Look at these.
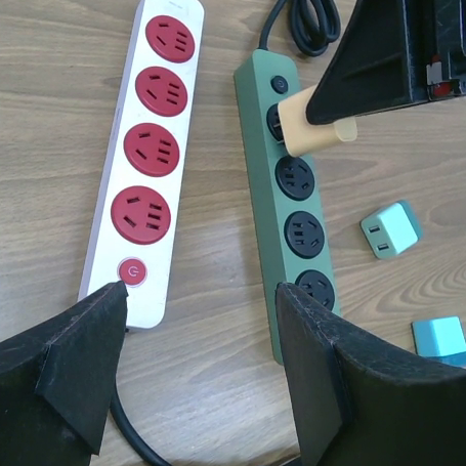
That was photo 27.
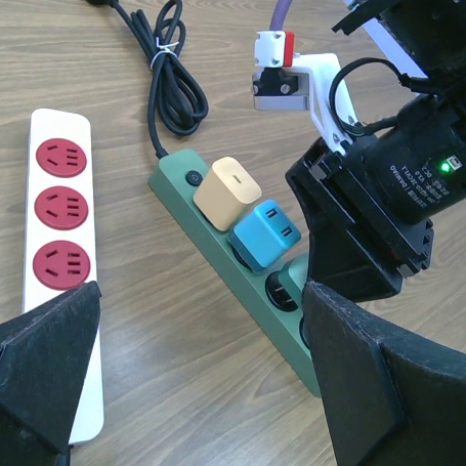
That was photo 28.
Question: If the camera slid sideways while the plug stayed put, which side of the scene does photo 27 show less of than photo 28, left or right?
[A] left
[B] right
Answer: B

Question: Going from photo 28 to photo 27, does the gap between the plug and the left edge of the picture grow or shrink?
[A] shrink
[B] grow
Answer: B

